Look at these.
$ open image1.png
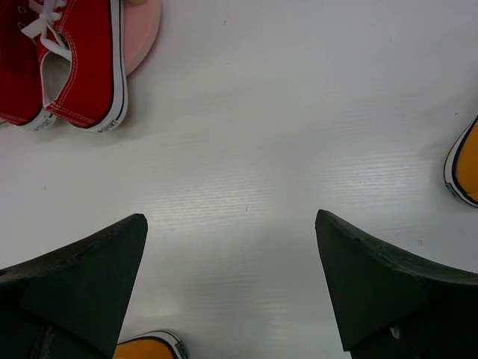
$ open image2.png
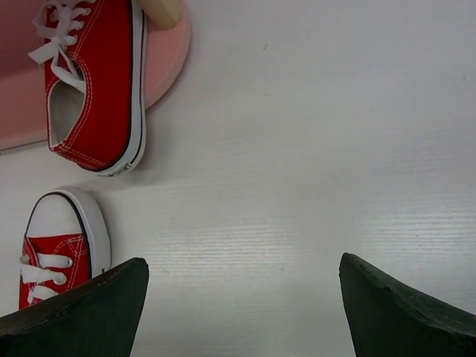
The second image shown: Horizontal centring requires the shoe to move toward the right.
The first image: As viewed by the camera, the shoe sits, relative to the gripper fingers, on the left.
